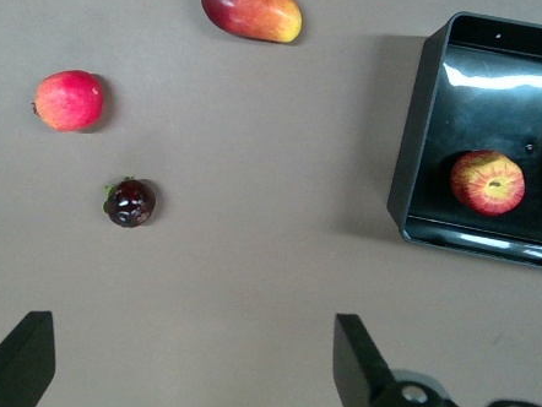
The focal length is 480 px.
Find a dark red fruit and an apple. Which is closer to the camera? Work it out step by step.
Dark red fruit: pixel (130, 201), depth ≈ 57.9 cm
Apple: pixel (487, 183), depth ≈ 51.7 cm
Compare the depths: 51.7 < 57.9
Answer: apple
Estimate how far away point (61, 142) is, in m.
0.629
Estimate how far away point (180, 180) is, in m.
0.620
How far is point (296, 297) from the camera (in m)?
0.624
